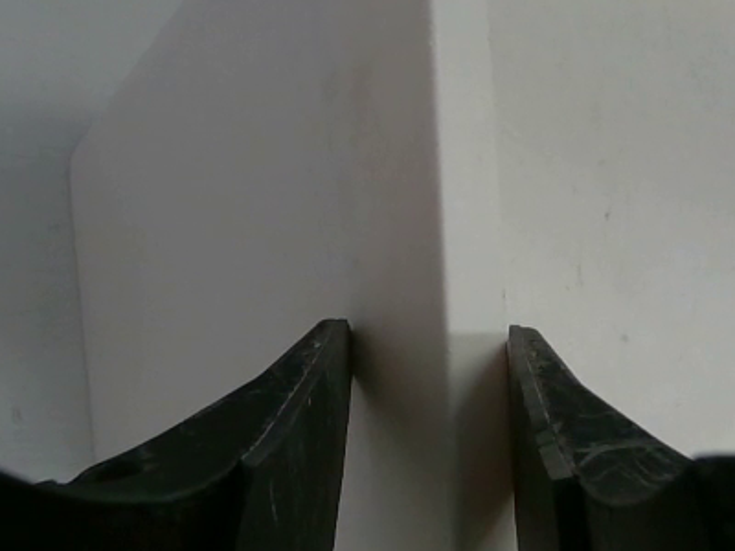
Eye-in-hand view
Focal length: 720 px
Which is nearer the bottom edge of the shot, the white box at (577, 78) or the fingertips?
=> The fingertips are nearer the bottom of the shot than the white box at (577, 78).
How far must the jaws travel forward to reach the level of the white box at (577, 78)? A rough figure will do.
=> About 9 centimetres, forward only.
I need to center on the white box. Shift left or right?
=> Right.
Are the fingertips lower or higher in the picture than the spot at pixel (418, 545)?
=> The fingertips are higher in the picture.
